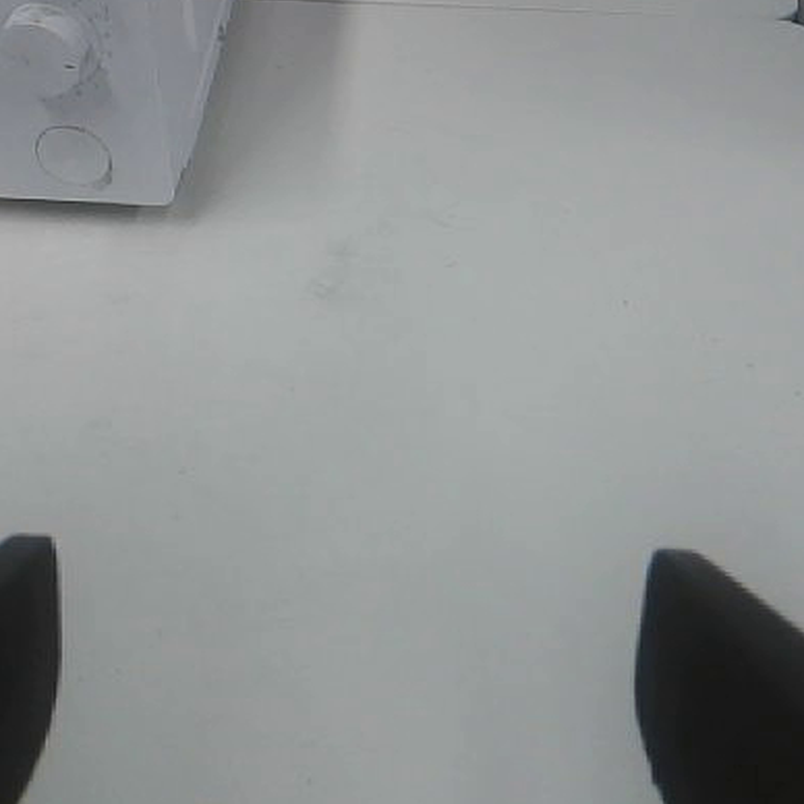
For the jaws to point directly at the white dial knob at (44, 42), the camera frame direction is up.
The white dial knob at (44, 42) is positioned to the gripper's left.
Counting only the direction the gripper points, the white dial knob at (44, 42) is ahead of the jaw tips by 36.3cm.
